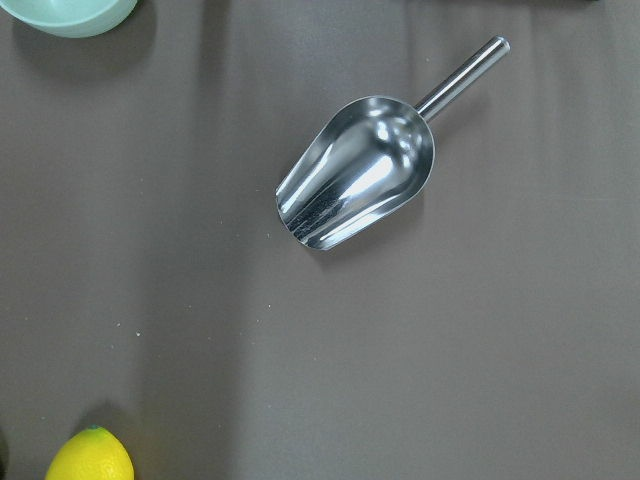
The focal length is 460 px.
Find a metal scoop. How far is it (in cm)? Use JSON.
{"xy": [365, 165], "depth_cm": 39.7}
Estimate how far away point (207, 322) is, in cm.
40.7
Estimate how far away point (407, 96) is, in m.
0.432
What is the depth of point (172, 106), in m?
0.428
